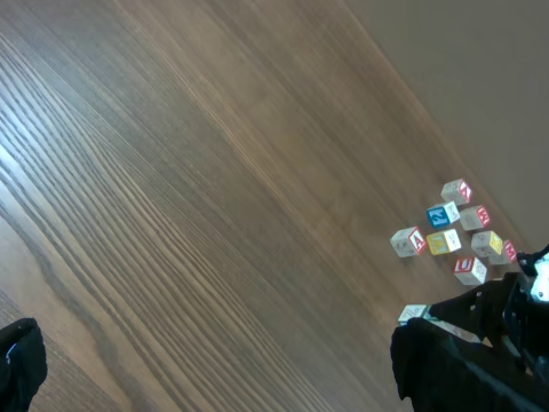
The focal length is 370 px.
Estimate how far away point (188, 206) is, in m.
0.391
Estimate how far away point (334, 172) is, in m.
0.505
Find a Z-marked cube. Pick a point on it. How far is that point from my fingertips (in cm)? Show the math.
Where the fingertips would meet: pixel (222, 338), depth ≈ 9.5 cm
Z-marked cube: pixel (408, 240), depth ≈ 50.2 cm
Ahead = object depth − fingertip depth = 50.2 − 9.5 = 40.7 cm
Right of the fingertips ≈ 24.9 cm
Down from the fingertips ≈ 1.3 cm
Distance = √(ahead² + right² + down²) = √(40.7² + 24.9² + 1.3²) = 47.7 cm
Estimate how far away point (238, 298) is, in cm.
39.2
